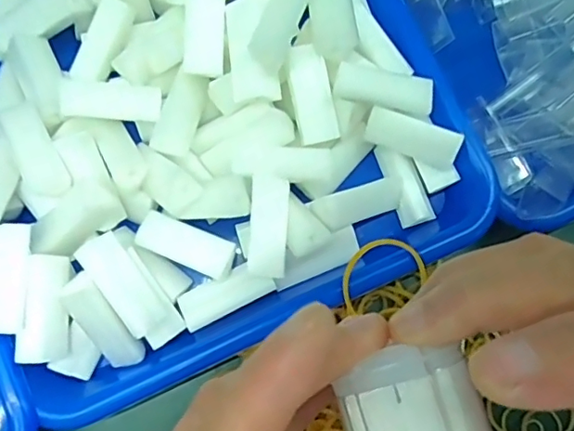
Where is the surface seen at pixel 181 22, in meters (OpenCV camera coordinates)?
(-0.049, -0.090, 0.252)

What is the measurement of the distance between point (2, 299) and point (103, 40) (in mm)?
135

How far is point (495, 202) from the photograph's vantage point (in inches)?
10.37

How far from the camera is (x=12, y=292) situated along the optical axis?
8.94 inches

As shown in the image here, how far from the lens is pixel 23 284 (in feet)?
0.752

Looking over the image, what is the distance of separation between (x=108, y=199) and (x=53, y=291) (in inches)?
1.83

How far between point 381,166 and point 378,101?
4.1 cm

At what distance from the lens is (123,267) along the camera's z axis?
23.8cm

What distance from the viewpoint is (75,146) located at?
0.251 m

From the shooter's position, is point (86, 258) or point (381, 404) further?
point (86, 258)

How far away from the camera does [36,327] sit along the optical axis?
23.0cm

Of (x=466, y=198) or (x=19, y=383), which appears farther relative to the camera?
(x=466, y=198)

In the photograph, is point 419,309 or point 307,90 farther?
point 307,90

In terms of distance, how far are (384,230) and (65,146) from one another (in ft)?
0.529

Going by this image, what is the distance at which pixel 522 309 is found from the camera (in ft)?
0.415

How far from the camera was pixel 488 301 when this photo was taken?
129 mm

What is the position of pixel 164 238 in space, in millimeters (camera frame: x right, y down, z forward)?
(-58, 11, 255)

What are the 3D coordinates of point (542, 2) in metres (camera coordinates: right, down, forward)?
(0.142, -0.118, 0.300)

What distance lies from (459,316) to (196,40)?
0.182m

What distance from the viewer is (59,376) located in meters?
0.244

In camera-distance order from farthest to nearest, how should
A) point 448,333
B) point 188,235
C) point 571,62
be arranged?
point 571,62 → point 188,235 → point 448,333

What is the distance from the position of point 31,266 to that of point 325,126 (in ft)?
0.475

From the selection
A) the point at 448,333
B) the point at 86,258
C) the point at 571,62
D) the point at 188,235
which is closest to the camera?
the point at 448,333
